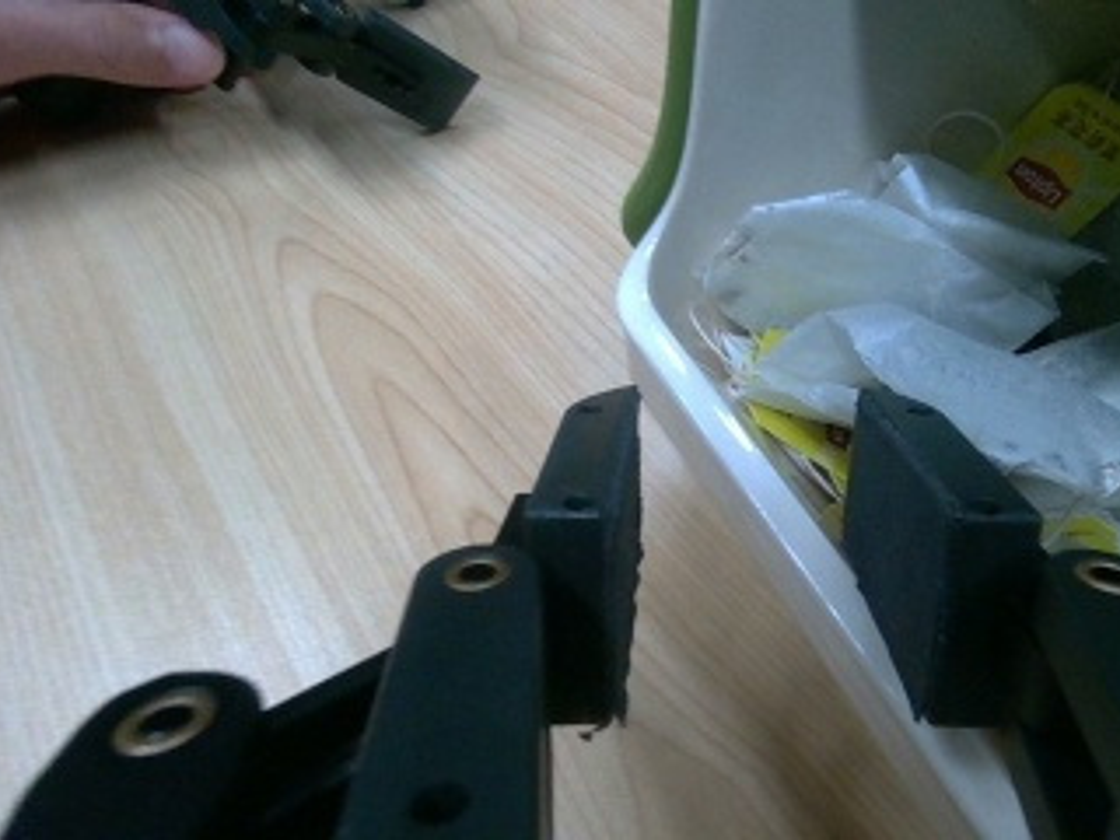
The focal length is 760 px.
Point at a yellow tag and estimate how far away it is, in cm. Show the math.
Position in the image: (1083, 148)
Edges: (1026, 115), (1118, 191)
Apparent span = sqrt((1118 - 1026)^2 + (191 - 115)^2) = 119 px
Physical span ≈ 2.4 cm
Distance from the camera = focal length * physical span / apparent span = 760 * 2.4 / 119 = 15.3 cm
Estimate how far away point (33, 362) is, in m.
0.202
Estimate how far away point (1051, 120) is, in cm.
15.1
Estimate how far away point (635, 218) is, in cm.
13.4
